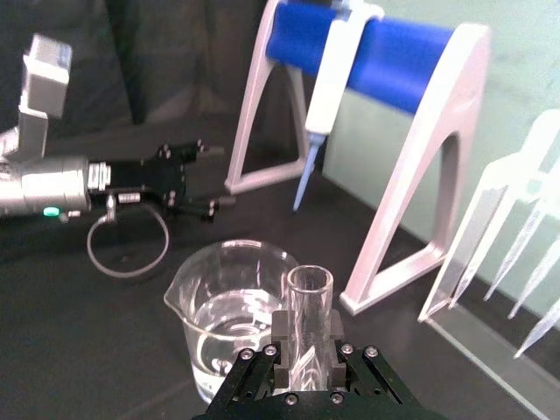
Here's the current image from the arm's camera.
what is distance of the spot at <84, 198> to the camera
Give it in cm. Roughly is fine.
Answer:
The depth is 34 cm.
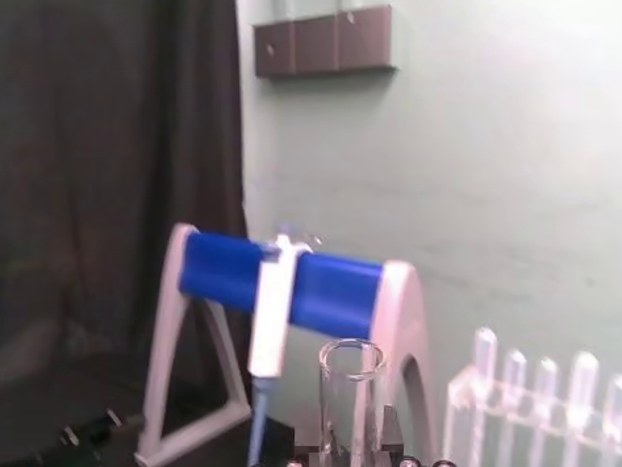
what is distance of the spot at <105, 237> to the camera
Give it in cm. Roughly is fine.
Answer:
The depth is 87 cm.
